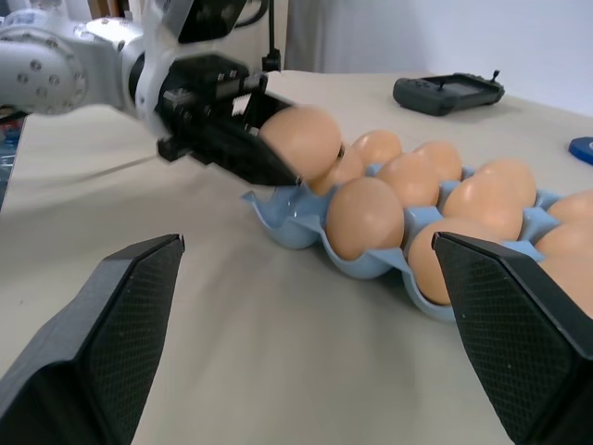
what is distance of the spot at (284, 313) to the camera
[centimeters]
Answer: 18.1 cm
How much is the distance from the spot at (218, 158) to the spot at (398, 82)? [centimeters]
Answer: 43.5 cm
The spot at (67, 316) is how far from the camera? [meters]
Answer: 0.062 m
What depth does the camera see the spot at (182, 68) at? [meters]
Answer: 0.205 m
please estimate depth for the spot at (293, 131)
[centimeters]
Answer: 20.4 cm
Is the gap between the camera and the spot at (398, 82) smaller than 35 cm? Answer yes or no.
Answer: No
